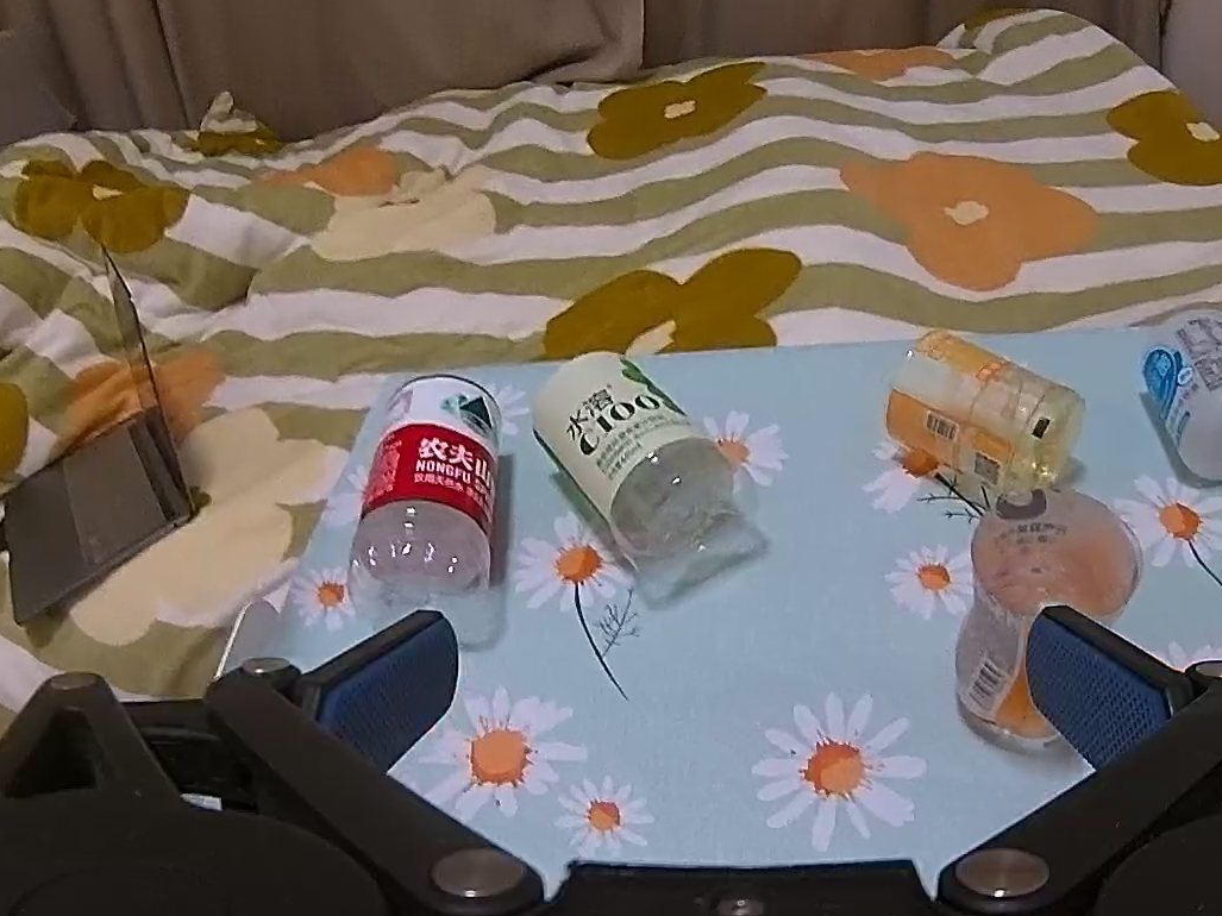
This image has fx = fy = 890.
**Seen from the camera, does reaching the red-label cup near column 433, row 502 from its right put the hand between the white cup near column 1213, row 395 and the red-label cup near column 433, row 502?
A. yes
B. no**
A

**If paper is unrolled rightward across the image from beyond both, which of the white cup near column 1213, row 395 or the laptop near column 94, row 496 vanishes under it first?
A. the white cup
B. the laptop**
B

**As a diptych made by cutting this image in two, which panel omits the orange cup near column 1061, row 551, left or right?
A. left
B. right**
A

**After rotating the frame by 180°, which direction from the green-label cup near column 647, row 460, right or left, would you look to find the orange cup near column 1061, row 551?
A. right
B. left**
B

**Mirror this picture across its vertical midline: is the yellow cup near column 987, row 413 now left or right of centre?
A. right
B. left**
B

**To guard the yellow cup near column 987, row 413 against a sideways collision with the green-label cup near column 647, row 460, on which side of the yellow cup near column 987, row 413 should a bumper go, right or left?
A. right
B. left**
B

